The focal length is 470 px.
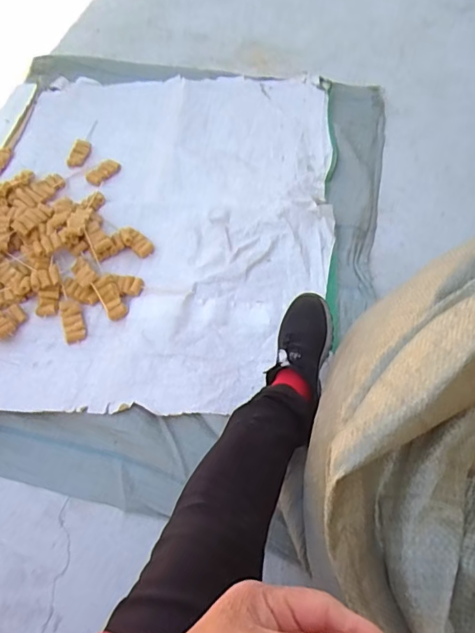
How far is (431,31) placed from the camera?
1694 millimetres

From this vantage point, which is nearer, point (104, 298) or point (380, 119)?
point (104, 298)

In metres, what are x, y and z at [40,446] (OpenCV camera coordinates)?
(-0.341, 0.225, 0.819)

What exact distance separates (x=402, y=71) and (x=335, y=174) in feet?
1.93

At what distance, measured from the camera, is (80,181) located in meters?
1.25

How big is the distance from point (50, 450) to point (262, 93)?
1197 mm

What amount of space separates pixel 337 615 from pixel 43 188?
121.6 cm

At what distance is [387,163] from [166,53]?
92.2cm

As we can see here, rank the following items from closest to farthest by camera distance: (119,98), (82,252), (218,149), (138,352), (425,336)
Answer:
(425,336) → (138,352) → (82,252) → (218,149) → (119,98)

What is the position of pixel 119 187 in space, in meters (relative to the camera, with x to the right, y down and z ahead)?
(-0.304, -0.331, 1.217)

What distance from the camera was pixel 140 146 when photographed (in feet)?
4.38

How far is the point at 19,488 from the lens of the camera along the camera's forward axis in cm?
80.0

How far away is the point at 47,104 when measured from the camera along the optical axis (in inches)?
57.55

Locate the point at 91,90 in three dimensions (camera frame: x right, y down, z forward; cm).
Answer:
(-46.9, -72.7, 152.4)

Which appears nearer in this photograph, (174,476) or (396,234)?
(174,476)

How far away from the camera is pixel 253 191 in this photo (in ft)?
3.89

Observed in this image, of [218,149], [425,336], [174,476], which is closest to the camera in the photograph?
[425,336]

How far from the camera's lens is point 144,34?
5.773 feet

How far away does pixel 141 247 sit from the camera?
108.6 centimetres

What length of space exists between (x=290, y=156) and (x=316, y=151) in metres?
0.07

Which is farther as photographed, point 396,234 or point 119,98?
point 119,98

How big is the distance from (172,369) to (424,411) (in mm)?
626

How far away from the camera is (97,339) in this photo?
95.3 centimetres
